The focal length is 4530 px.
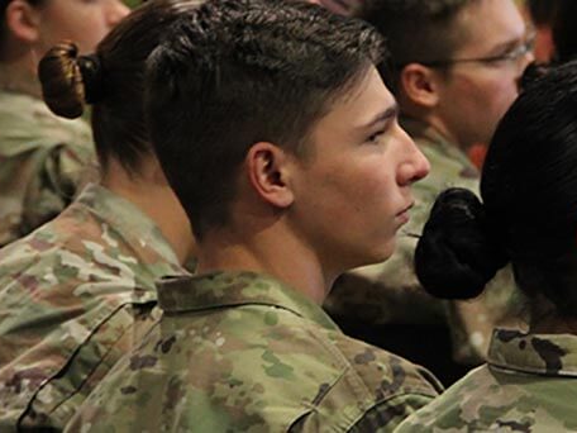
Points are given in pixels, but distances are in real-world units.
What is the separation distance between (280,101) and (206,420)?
0.38 m

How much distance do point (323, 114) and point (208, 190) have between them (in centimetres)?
14

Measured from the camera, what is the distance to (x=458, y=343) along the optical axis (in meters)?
6.23

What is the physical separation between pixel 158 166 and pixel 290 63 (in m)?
0.86

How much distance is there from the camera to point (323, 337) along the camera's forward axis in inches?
174

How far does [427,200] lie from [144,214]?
1.24 metres

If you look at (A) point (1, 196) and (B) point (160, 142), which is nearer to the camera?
(B) point (160, 142)

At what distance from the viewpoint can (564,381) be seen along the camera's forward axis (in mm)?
3780

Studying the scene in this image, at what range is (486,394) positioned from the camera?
12.5ft

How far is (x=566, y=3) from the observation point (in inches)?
257

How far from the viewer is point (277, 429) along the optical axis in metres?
4.22

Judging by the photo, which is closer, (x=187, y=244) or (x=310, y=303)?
(x=310, y=303)

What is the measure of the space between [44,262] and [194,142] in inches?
26.3

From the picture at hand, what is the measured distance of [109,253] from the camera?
5192 mm

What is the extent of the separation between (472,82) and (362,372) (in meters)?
2.30

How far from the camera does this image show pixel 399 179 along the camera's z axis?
178 inches

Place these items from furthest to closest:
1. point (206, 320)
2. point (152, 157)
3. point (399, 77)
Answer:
point (399, 77)
point (152, 157)
point (206, 320)

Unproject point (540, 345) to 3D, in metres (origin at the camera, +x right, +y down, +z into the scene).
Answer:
(0.21, 0.11, 3.80)

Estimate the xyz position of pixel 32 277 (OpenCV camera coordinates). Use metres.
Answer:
(-0.29, 0.07, 5.08)

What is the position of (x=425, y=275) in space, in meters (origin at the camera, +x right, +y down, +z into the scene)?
(0.12, 0.05, 4.07)

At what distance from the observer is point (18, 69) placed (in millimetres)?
7684

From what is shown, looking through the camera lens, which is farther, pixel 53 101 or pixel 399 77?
pixel 399 77

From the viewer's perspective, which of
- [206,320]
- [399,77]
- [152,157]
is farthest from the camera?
[399,77]
